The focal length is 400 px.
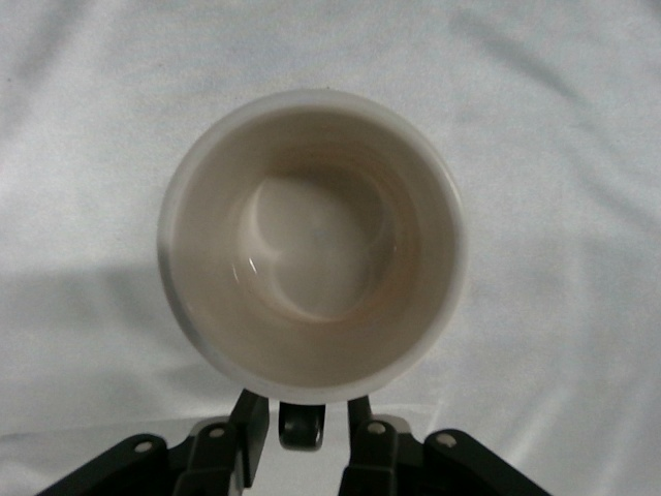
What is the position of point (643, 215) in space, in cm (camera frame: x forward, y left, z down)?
(20.3, -15.9, -1.8)

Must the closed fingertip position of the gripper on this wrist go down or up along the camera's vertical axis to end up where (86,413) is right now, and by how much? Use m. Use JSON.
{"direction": "down", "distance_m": 0.030}

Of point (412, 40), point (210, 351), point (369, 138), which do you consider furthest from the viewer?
point (412, 40)

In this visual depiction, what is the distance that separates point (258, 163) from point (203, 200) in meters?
0.03

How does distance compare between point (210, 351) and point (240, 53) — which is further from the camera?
point (240, 53)

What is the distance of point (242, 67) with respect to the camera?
0.20 metres

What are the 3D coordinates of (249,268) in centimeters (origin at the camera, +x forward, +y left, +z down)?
(17.7, 3.7, 0.8)

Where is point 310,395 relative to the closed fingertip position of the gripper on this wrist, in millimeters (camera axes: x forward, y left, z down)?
(-36, -4, -13)

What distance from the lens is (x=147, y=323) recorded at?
21.2 centimetres

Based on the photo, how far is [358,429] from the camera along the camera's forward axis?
11.7 centimetres

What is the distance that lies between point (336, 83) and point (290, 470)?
0.20m

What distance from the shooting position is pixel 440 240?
18.6 cm

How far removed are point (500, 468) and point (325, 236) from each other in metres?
0.11

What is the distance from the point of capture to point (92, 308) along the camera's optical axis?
212mm

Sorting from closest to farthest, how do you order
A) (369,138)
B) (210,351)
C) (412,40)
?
(210,351)
(369,138)
(412,40)

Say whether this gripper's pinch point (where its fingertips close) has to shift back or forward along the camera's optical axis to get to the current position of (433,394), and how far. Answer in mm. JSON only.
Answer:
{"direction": "forward", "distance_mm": 46}

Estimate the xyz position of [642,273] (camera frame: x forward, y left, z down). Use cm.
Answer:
(20.4, -16.0, 1.2)

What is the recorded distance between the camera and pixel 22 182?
0.686ft

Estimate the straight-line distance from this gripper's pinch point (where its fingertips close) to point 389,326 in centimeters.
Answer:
4.5

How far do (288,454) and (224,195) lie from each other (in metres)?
0.14

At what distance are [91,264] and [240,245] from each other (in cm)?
9.5

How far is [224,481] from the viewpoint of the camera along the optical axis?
0.09m

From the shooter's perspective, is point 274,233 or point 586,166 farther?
point 586,166

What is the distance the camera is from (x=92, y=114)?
0.20m

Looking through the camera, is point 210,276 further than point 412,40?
No

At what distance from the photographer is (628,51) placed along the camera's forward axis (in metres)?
0.20

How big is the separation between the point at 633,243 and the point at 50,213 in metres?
0.30
